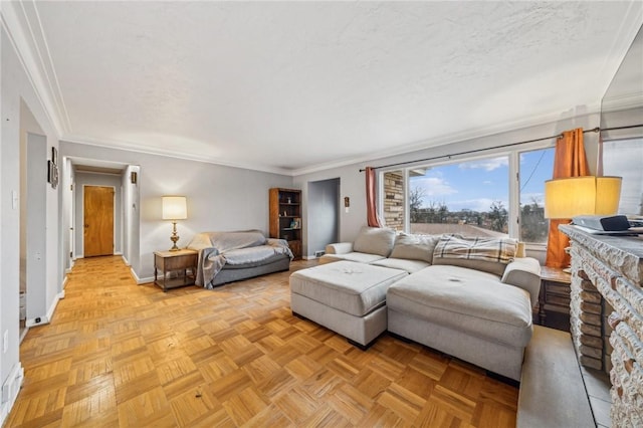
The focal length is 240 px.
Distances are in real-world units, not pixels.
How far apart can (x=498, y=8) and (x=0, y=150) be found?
2783 millimetres

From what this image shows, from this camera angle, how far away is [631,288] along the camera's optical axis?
2.29ft

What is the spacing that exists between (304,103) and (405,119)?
48.8 inches

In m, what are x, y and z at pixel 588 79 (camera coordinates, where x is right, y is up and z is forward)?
(2.26, 1.14, 2.00)

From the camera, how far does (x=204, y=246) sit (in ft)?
12.9

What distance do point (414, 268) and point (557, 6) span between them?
234 centimetres

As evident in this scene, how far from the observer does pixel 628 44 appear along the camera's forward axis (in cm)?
154

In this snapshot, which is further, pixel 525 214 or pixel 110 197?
pixel 110 197

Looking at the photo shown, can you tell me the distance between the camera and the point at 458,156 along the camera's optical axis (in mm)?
3443

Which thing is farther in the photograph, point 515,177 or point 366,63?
point 515,177

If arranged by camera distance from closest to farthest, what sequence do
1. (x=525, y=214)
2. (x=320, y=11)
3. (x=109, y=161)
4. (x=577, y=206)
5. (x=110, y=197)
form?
(x=320, y=11) → (x=577, y=206) → (x=525, y=214) → (x=109, y=161) → (x=110, y=197)

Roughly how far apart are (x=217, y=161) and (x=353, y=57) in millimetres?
3716

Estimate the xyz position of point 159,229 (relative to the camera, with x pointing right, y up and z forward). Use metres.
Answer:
(-2.75, -0.26, 4.02)

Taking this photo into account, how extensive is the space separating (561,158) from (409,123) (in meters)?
1.65

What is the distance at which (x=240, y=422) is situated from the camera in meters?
1.29

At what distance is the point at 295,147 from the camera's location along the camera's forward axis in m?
3.97

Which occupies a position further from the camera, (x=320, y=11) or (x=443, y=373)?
(x=443, y=373)

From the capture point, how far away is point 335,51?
5.39ft

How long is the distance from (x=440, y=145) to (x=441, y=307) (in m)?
2.66

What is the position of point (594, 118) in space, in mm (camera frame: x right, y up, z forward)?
(2847, 1001, 2469)

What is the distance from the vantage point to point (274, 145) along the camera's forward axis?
3836mm

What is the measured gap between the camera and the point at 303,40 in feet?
5.02

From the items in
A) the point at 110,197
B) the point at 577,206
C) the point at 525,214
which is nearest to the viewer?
the point at 577,206
